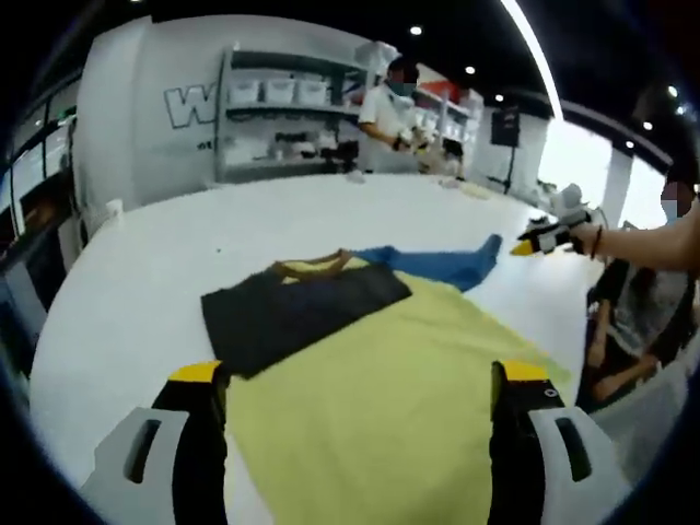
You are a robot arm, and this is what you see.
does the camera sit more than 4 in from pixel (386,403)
yes
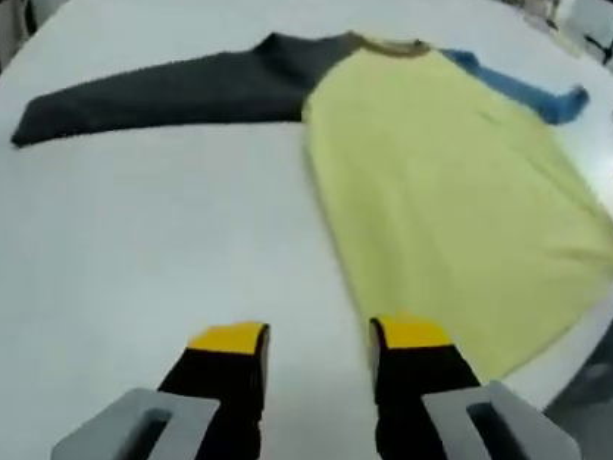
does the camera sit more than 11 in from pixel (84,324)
no
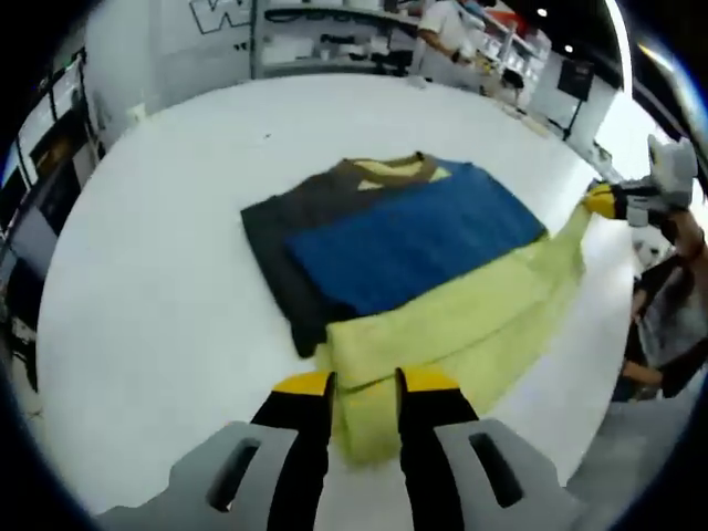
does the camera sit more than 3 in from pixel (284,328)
yes
